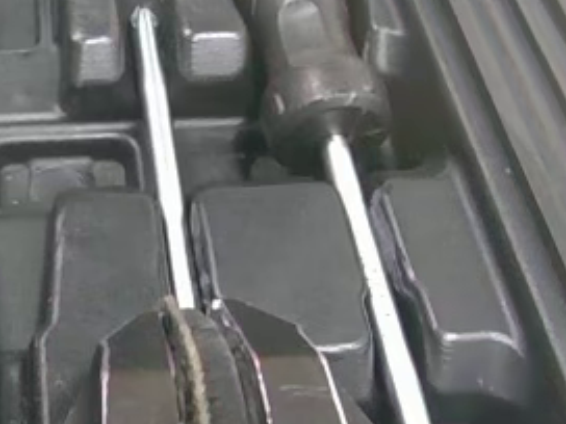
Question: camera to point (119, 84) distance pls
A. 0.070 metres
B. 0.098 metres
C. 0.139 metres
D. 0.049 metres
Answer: C. 0.139 metres

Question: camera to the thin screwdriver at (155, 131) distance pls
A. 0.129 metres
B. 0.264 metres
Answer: A. 0.129 metres

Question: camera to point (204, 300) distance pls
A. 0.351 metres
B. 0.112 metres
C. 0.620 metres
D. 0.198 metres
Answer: B. 0.112 metres

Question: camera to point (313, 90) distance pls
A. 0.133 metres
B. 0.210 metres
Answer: A. 0.133 metres

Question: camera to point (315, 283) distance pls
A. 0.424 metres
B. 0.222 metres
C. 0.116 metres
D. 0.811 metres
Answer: C. 0.116 metres

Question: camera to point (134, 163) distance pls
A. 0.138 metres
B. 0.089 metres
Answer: A. 0.138 metres

